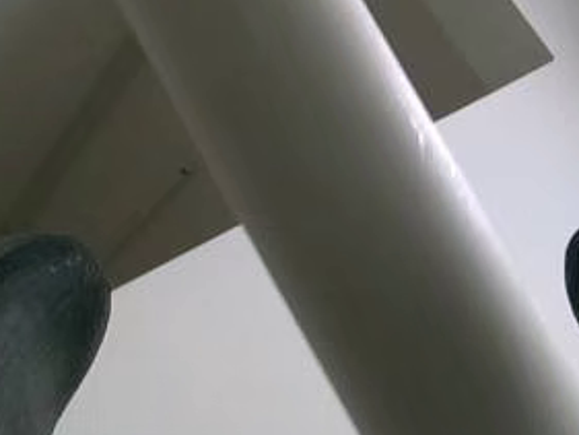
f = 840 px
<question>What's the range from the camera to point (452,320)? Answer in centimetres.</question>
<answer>approximately 9.0 cm</answer>
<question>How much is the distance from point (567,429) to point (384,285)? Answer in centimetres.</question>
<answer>approximately 2.5 cm</answer>
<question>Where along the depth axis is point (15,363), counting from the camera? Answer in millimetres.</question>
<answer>approximately 76 mm</answer>
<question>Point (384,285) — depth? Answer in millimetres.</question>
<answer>approximately 89 mm</answer>
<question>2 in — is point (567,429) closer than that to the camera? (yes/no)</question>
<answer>no</answer>
